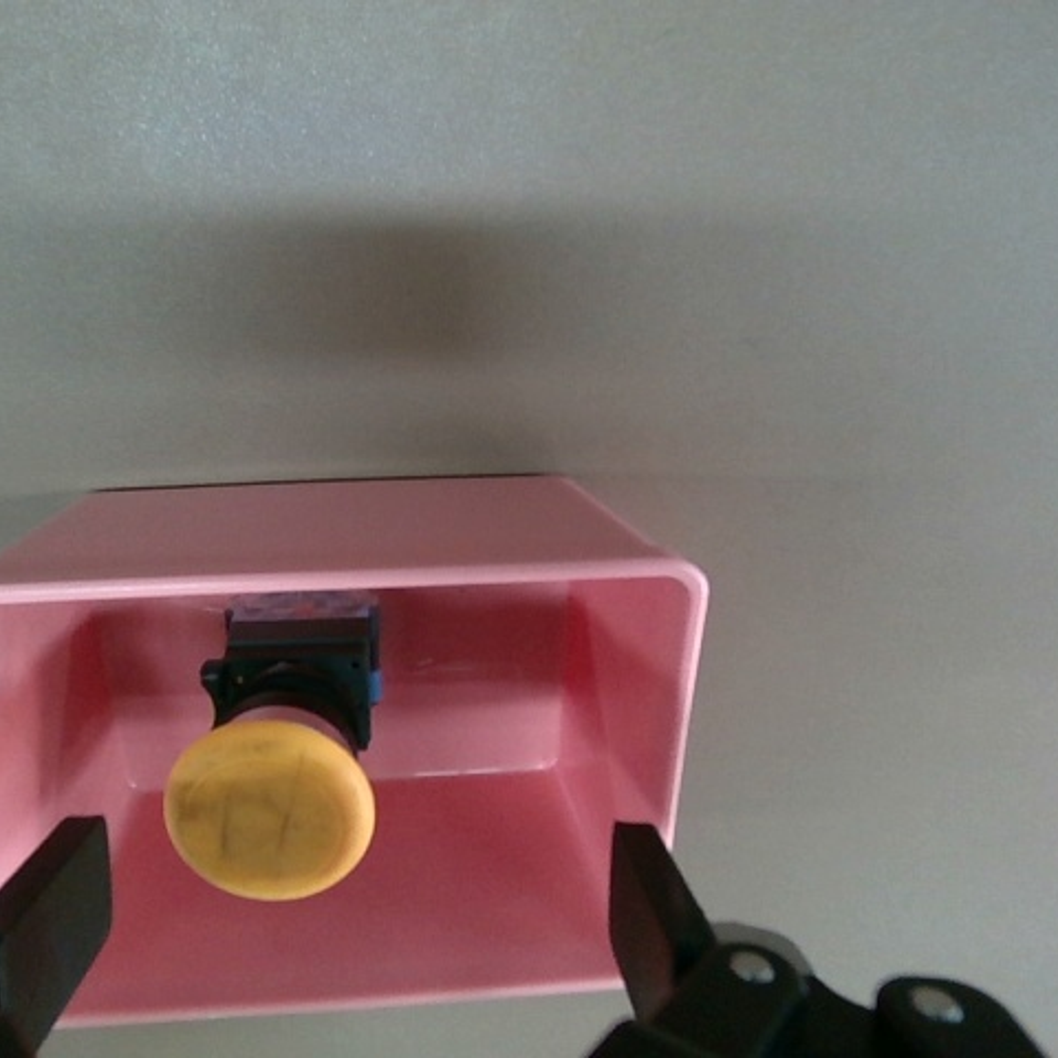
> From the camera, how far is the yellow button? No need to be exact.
154 mm.
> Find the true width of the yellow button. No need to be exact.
Looks like 38 mm.
